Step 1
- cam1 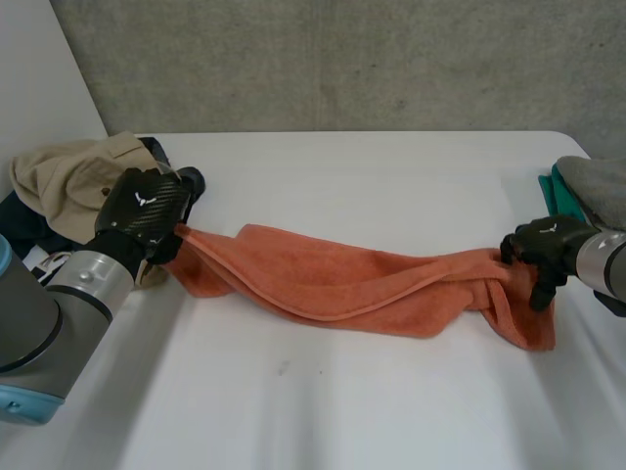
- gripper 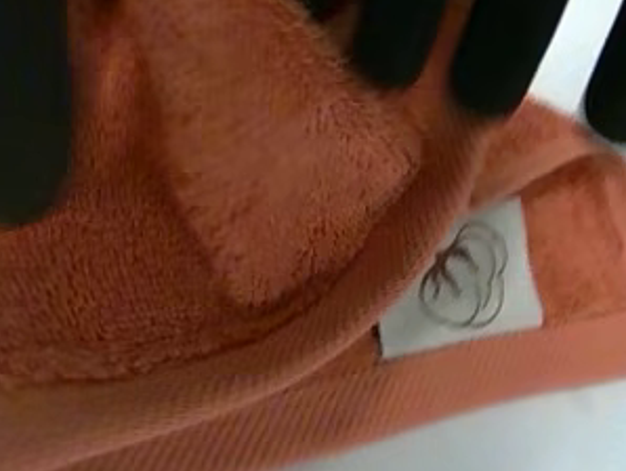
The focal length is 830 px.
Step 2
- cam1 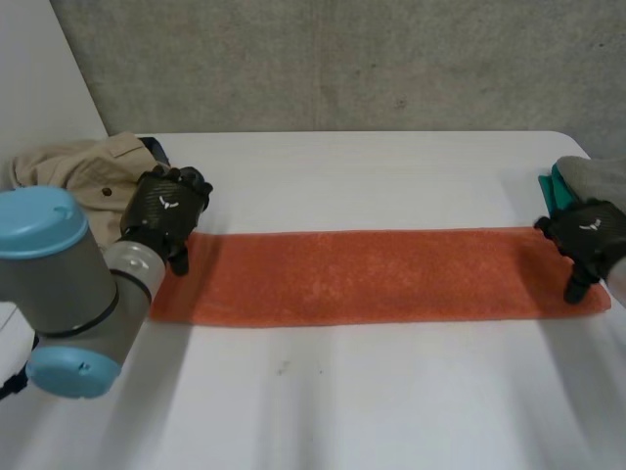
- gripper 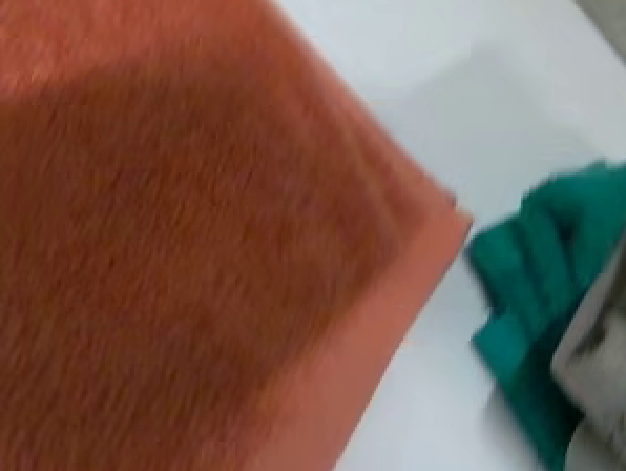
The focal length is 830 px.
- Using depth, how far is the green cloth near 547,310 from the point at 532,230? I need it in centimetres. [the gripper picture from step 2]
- 2.7 cm
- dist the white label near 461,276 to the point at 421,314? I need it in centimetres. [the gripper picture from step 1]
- 1.6 cm
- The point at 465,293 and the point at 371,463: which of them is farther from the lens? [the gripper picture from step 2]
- the point at 465,293
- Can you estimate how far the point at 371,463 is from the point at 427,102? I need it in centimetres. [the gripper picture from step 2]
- 18.0 cm
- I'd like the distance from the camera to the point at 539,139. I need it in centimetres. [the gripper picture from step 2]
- 41.9 cm
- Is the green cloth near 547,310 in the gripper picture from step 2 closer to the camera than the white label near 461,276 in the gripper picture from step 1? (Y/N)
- N
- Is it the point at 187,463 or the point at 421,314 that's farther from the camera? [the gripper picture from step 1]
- the point at 421,314
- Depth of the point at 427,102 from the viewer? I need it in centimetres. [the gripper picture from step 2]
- 35.5 cm
